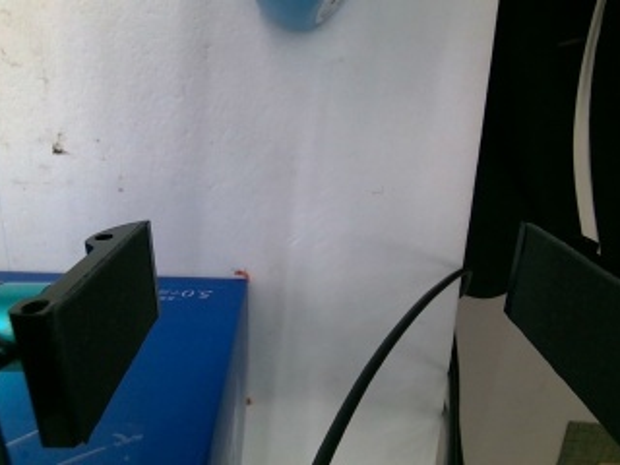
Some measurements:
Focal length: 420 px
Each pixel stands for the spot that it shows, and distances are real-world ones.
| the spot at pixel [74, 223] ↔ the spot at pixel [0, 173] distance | 5.2 cm |
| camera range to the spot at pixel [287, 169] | 25.9 cm |
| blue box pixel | [175, 378] |
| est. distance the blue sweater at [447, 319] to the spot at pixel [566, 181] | Not visible |
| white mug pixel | White mug not found |
